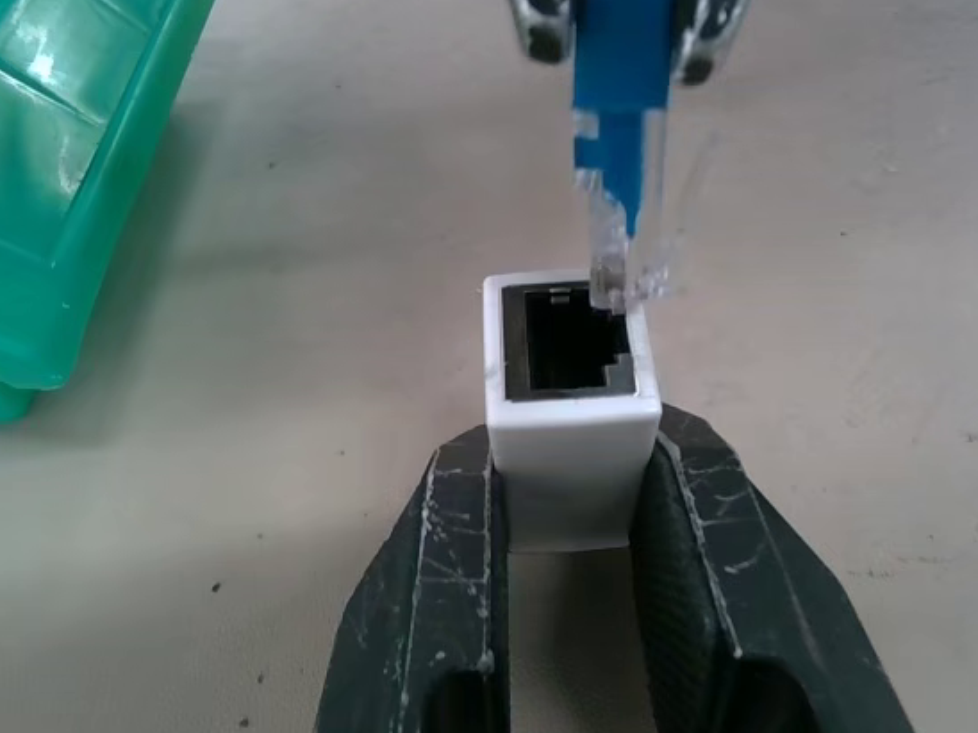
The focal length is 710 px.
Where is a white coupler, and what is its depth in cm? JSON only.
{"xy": [564, 411], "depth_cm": 7.5}
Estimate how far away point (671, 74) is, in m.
0.065
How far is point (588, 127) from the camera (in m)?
0.067
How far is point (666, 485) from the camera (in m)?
0.075
